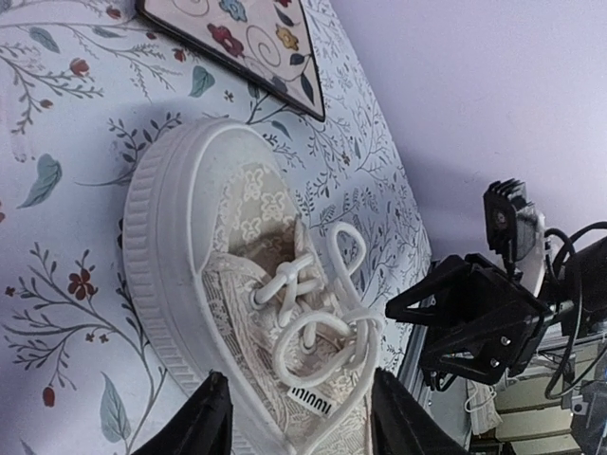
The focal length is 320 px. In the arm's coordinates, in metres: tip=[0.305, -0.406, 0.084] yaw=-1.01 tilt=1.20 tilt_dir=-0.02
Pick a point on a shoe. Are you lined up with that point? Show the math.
Shoe: pixel (234, 299)
Spot straight below the gripper: (189, 376)
Gap right in the image ≈ -0.002 m
Gap up in the image ≈ 0.033 m
Image right, in the arm's axes = (cos(yaw), sin(yaw)) = (cos(-1.01), sin(-1.01)) = (0.532, -0.847)
Image up, in the arm's axes = (-sin(yaw), cos(yaw)) = (0.847, 0.532)
Move = gap right * image right + gap up * image up = -0.002 * (0.532, -0.847) + 0.033 * (0.847, 0.532) = (0.027, 0.019) m
New position = tip + move = (0.305, -0.406) + (0.027, 0.019) = (0.332, -0.387) m
Distance to move = sqrt(0.027^2 + 0.019^2) = 0.033 m
Lined up (within 0.02 m)? 0.033 >= 0.02, so no
